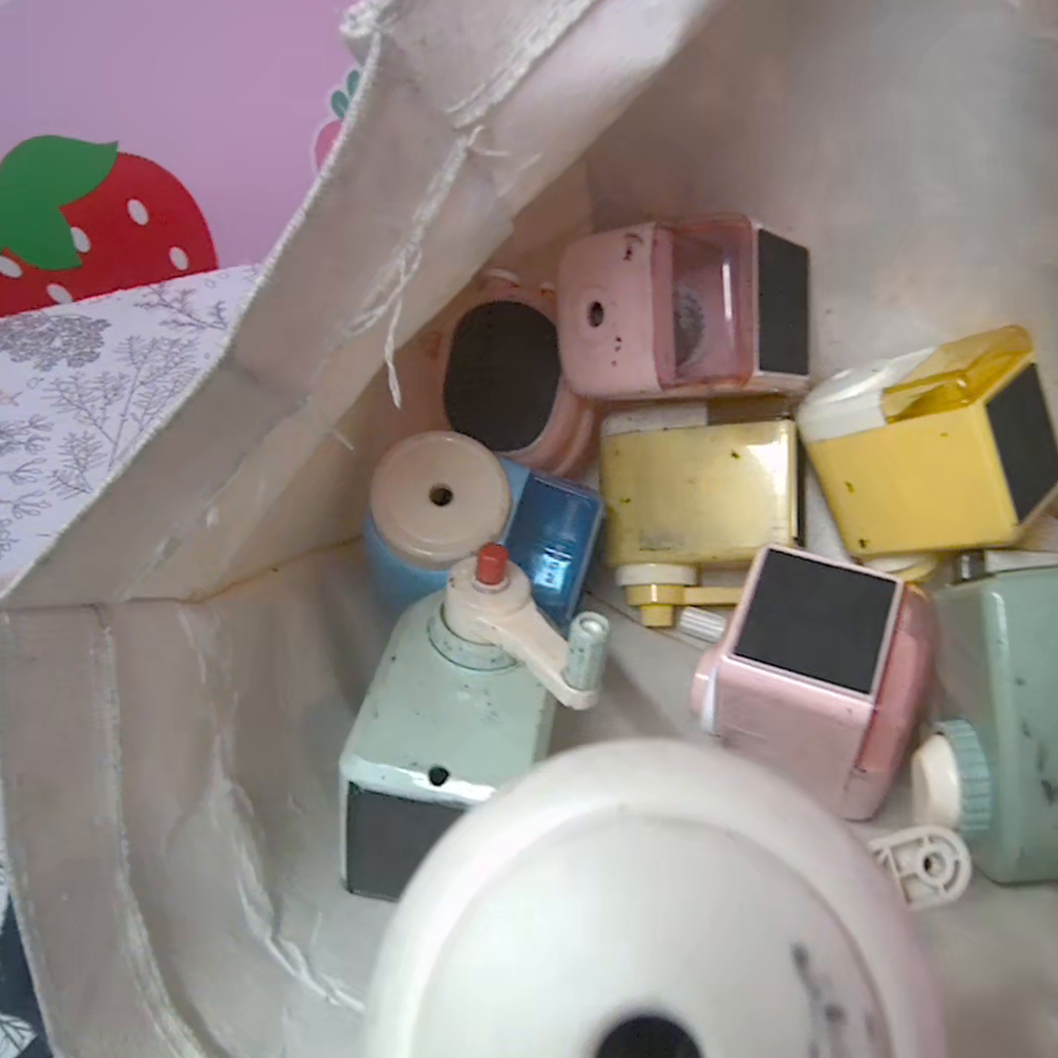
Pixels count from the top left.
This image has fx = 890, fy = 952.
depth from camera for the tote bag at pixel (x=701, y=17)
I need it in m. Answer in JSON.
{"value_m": 0.19}

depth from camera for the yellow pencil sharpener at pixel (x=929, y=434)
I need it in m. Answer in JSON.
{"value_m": 0.30}

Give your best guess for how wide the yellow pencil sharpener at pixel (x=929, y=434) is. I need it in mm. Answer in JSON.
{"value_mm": 79}

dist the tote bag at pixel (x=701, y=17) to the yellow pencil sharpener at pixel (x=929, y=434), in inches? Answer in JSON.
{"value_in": 6}

